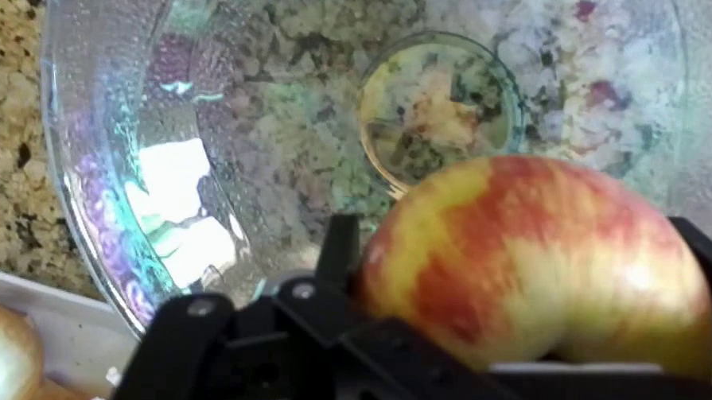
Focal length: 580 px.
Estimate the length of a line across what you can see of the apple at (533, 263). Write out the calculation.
Physical size: about 7.2 cm
Endpoints: (364, 255), (701, 271)
Size in pixels = sqrt((701 - 364)^2 + (271 - 255)^2) = 337 px
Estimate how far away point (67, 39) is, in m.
0.236
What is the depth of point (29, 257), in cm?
40.2
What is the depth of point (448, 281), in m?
0.113
